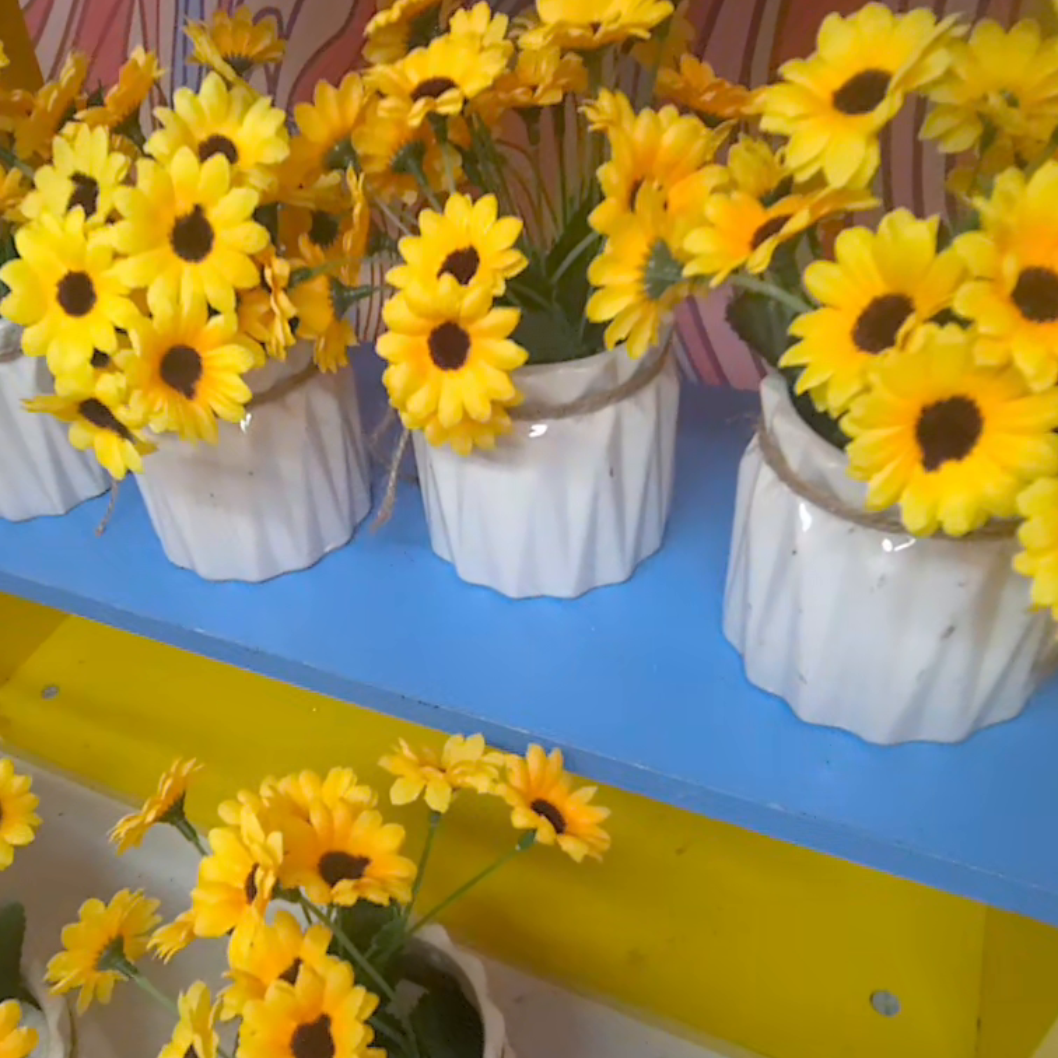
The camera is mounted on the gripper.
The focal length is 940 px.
In this photo, the way the sunflower pot at pixel x=887, y=629 must go, left or right, to reach the blue board at pixel x=608, y=675 is left.
Left/right direction to push the sunflower pot at pixel x=887, y=629 to the white pot at pixel x=543, y=511: left.
Along the image's vertical axis, the blue board at pixel x=608, y=675 is displaced from the white pot at pixel x=543, y=511 in this direction: down.
